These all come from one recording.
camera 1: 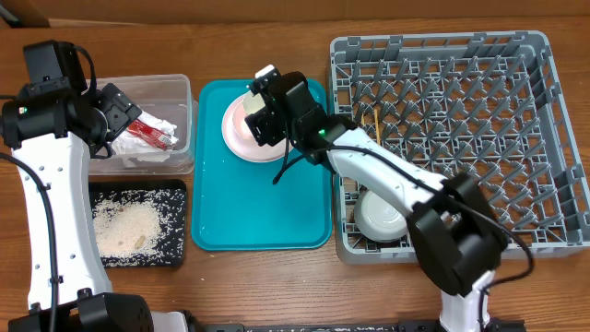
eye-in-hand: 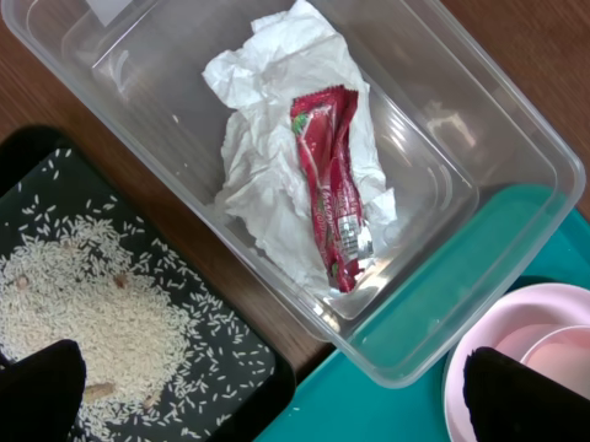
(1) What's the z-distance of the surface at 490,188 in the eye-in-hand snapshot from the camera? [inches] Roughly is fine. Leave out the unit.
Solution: 13
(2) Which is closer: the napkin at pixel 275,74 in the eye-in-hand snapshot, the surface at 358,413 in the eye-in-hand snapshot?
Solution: napkin at pixel 275,74 in the eye-in-hand snapshot
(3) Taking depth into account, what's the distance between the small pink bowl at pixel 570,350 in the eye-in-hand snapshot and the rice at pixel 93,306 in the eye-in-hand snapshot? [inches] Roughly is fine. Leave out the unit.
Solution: 15
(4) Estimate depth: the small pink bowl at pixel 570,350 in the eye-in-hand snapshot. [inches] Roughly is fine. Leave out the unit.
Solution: 12
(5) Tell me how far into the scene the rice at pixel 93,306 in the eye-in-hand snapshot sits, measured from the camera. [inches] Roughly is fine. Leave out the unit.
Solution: 12
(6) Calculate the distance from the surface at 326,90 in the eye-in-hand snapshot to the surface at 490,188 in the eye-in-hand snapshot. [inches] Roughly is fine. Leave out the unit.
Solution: 7
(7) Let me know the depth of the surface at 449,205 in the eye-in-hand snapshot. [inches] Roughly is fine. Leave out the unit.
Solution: 14
